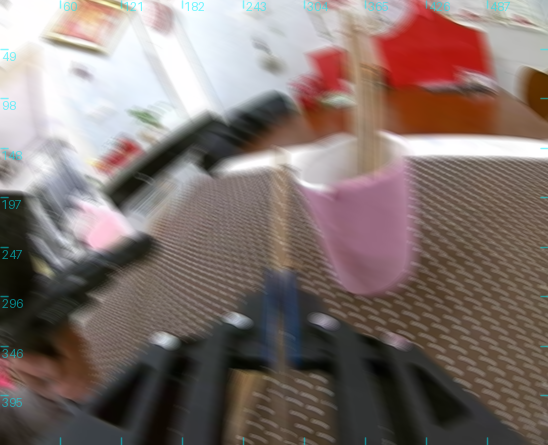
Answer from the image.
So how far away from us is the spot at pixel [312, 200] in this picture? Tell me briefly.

About 14.4 cm.

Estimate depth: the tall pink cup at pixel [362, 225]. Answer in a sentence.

It's about 13.3 cm away.

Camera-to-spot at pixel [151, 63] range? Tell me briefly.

Maybe 123.2 cm.

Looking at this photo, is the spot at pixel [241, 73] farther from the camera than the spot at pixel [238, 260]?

Yes

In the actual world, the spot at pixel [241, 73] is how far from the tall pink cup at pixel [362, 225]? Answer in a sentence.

It comes to 132.0 cm.

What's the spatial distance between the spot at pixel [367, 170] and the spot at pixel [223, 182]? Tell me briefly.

Just about 39.1 cm.

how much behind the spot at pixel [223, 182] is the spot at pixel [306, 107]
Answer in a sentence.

The spot at pixel [306, 107] is 24.2 cm farther back.

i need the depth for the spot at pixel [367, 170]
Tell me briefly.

Maybe 16.2 cm.

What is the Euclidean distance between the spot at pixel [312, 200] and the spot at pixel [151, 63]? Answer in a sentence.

The distance is about 183.4 cm.

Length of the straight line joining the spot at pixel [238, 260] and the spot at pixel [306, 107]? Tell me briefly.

approx 66.6 cm

